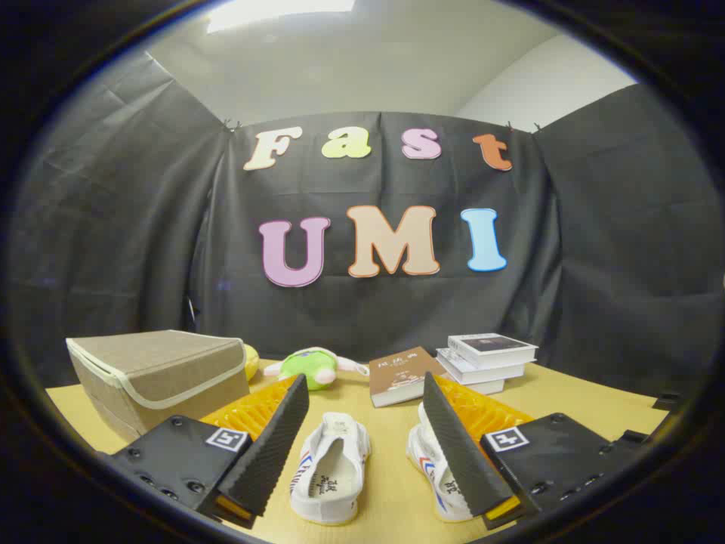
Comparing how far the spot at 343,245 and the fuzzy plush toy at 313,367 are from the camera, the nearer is the fuzzy plush toy at 313,367.
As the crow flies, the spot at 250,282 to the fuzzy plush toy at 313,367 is 64 cm.
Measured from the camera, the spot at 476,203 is 98 cm away.
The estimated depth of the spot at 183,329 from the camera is 89 cm.
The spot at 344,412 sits 42 cm from the camera.
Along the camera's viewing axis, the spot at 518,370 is 45 cm out.
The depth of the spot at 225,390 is 30 cm.
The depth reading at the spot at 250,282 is 98 cm.
